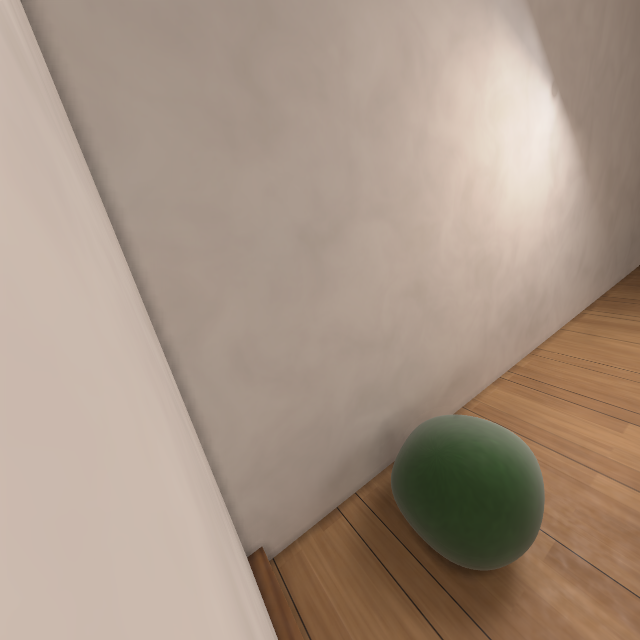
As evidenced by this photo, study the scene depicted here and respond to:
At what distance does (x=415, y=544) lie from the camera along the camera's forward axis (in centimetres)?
132.5

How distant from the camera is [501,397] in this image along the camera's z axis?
6.969 feet

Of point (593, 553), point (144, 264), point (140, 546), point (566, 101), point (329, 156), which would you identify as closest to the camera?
point (140, 546)

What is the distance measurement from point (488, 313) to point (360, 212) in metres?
1.363

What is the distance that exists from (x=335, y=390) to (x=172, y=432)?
1185 millimetres

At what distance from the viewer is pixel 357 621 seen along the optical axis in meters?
1.113

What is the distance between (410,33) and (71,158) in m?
1.489

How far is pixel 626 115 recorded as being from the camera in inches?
105.45

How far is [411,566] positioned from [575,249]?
3.018m

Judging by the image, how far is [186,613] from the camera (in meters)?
0.077

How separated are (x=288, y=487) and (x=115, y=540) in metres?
1.485

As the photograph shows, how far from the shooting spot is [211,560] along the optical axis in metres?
0.162

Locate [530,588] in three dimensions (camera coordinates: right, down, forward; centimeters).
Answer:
(82.7, 105.5, 111.7)

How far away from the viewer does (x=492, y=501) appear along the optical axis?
3.469 feet

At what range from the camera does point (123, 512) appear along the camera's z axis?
2.42 inches

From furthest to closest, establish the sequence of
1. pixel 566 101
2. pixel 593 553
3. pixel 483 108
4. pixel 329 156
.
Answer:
pixel 566 101 > pixel 483 108 > pixel 593 553 > pixel 329 156

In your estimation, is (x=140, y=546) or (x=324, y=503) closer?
(x=140, y=546)

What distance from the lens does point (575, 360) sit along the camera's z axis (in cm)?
238.2

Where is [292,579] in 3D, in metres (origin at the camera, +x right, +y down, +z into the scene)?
(-0.124, 1.167, 1.278)

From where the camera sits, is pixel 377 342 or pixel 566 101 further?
pixel 566 101

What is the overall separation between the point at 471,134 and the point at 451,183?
0.287 m

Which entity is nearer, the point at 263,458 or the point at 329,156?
the point at 329,156

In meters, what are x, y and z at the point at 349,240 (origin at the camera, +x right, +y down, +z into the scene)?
(0.128, -0.344, 1.229)
